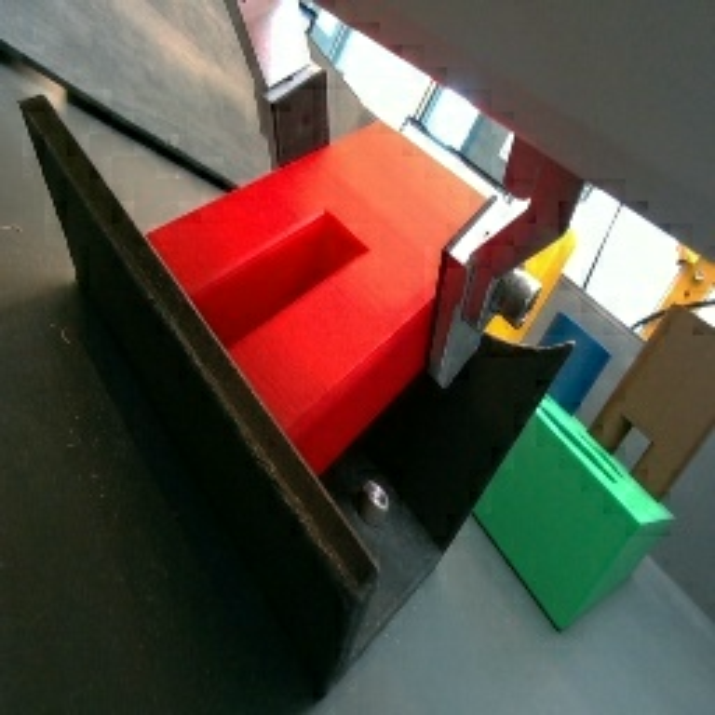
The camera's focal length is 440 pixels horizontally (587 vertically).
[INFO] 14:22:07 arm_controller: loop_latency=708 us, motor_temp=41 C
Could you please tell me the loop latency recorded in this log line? The recorded loop latency is 708 us.
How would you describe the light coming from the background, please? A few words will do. Very bright and overexposed
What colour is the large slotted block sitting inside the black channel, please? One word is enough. Red
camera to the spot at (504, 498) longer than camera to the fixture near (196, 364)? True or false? true
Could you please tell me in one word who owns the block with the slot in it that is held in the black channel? Unknown
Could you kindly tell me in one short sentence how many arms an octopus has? An octopus has eight arms.
